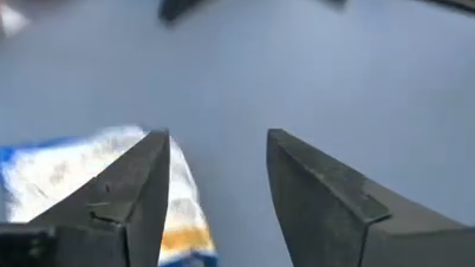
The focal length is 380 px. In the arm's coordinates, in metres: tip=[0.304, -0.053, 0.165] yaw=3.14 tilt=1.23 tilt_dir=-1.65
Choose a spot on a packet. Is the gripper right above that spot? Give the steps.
Packet: pixel (65, 171)
Where the gripper would land: below the picture
Offset right in the picture: about -0.062 m
Offset up in the picture: about 0.080 m
Picture right, in the arm's axes = (cos(yaw), sin(yaw)) = (cos(3.14), sin(3.14)) = (-1.000, 0.002)
Picture up, in the arm's axes = (-sin(yaw), cos(yaw)) = (-0.002, -1.000)
Move = offset right * picture right + offset up * picture up = -0.062 * (-1.000, 0.002) + 0.080 * (-0.002, -1.000) = (0.062, -0.080) m
Target = tip + move = (0.304, -0.053) + (0.062, -0.080) = (0.366, -0.133) m
Length of the move = sqrt(0.062^2 + (-0.080)^2) = 0.101 m
Lined up (within 0.02 m)? 0.101 >= 0.02, so no
